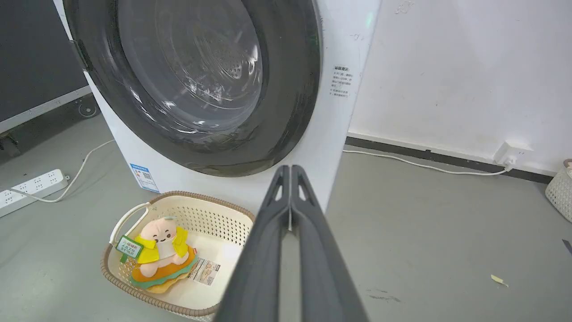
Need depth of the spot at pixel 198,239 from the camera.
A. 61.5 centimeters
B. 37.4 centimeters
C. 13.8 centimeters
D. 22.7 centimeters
A
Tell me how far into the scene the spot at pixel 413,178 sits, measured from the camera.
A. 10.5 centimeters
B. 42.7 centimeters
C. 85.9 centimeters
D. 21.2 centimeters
C
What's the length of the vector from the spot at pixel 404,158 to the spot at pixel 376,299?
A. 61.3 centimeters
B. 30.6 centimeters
A
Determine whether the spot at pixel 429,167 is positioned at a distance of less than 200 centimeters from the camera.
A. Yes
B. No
A
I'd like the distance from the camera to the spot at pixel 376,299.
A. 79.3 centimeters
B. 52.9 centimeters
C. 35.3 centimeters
B
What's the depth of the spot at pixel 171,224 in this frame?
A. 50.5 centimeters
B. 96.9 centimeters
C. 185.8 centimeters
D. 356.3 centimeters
A
